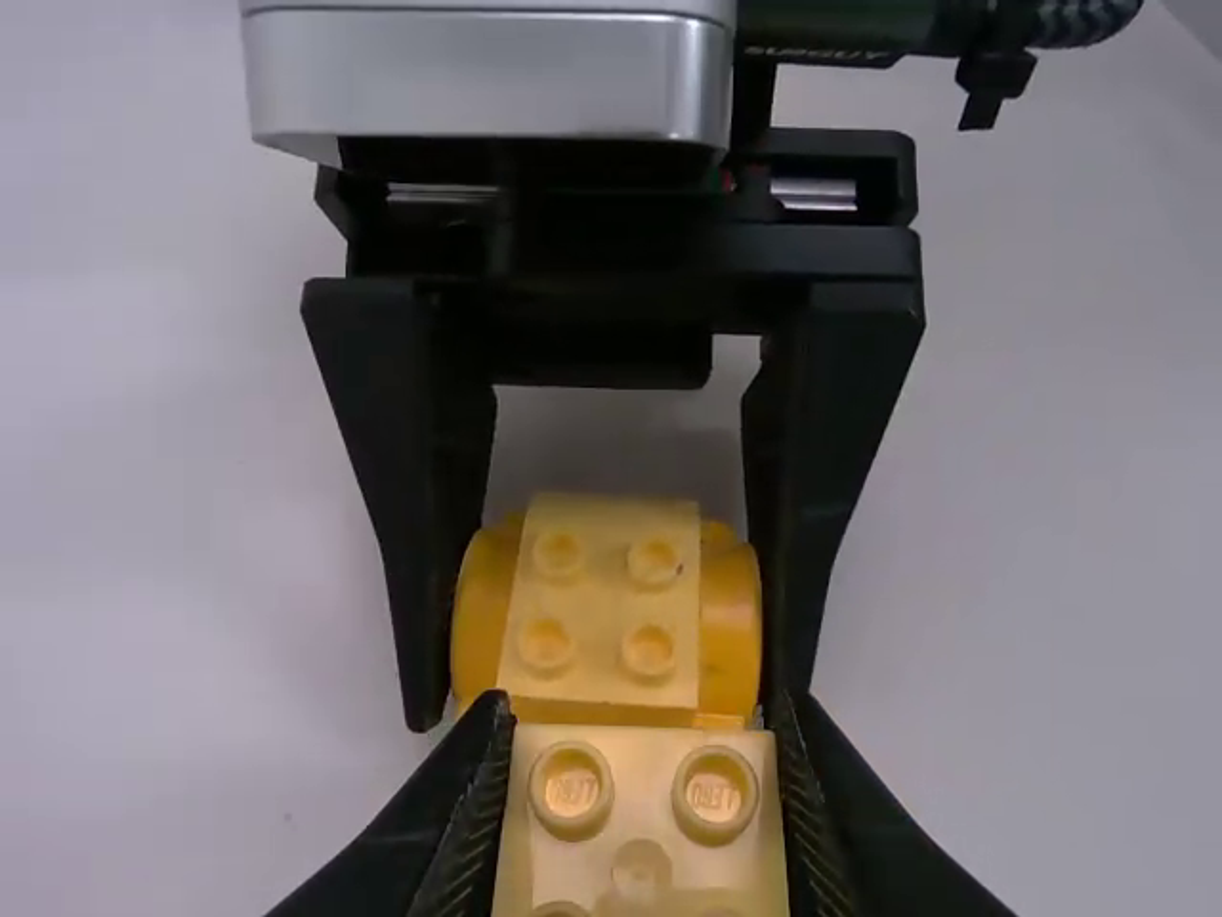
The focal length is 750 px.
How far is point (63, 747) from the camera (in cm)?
14.7
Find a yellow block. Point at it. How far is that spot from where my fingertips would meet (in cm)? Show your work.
Where the fingertips would meet: pixel (631, 736), depth ≈ 9.5 cm
Yellow block: pixel (608, 610), depth ≈ 11.1 cm
Ahead = object depth − fingertip depth = 11.1 − 9.5 = 1.6 cm
Right of the fingertips ≈ -0.3 cm
Down from the fingertips ≈ -1.3 cm
Distance = √(ahead² + right² + down²) = √(1.6² + (-0.3)² + (-1.3)²) = 2.1 cm
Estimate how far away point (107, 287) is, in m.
0.233
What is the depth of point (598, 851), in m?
0.081
